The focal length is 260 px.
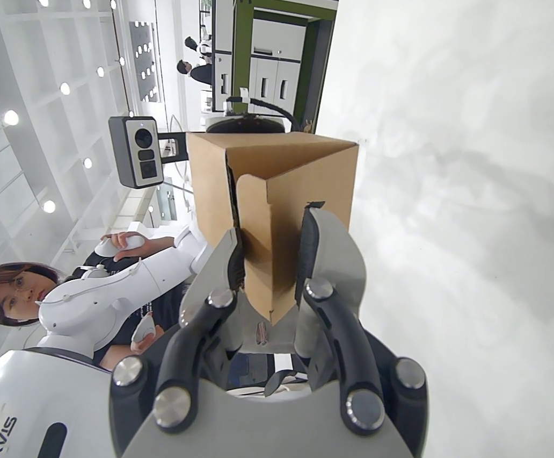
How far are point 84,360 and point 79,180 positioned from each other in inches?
226.08

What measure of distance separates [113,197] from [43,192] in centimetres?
132.9

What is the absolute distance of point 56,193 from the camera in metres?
4.318

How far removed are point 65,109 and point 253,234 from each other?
6.180 meters

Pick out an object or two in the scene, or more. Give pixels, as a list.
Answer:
- carton (276, 167)

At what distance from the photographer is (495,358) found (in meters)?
0.205

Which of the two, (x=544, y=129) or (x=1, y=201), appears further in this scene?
(x=1, y=201)

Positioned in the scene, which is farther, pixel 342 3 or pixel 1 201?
pixel 1 201

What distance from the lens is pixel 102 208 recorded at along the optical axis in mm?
5263

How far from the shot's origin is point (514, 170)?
183mm

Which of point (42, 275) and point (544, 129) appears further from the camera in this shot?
point (42, 275)

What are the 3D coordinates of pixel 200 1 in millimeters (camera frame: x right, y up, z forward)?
(-1405, 4148, 4422)

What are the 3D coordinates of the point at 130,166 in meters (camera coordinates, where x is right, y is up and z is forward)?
(-0.139, 0.060, 0.240)

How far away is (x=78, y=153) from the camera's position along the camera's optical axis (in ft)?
15.571

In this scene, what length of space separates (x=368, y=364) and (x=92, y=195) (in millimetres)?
6339

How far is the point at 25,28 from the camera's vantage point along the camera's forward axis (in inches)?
141.57

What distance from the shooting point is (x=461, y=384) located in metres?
0.239

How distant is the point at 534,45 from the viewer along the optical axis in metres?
0.158
